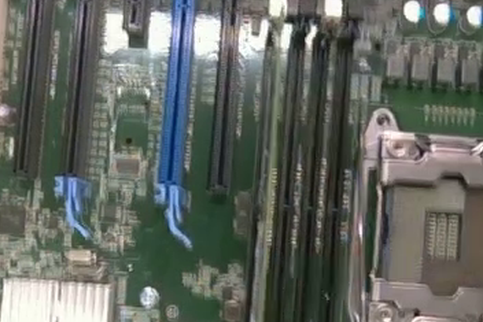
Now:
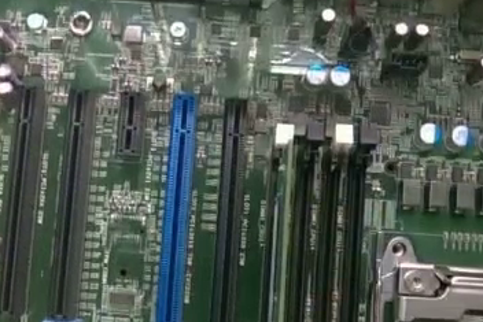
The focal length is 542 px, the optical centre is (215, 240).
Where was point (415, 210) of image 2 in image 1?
[398, 84]
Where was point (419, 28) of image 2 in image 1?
out of view
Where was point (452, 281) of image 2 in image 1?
[431, 148]
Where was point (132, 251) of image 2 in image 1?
[137, 121]
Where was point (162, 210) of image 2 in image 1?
[165, 82]
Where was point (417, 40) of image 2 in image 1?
out of view
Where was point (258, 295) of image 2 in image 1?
[253, 161]
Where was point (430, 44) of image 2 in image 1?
out of view
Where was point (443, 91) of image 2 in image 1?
out of view
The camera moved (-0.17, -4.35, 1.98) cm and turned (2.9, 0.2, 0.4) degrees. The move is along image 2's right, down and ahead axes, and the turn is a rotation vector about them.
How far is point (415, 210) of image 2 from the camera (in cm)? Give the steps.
In image 1: (398, 84)
Lens distortion: small
Corrected for the turn = (398, 84) rotated by (-2.9, -0.2, -0.4) degrees = (393, 112)
Shift in y = 112 - 210 = -98 px
Pixels from centre = 112 - 240 = -128 px
Depth = (focal length * move down - pixels from centre * move ahead) / shift = (542 * (-4.35) - (-128) * 1.98) / (-98) = (-2357.7 - (-253.44)) / (-98) = -2104.26 / (-98) = 21.5 cm
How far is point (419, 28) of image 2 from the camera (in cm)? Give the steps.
In image 1: out of view, so can't triangulate
Estimated depth: about 20.7 cm
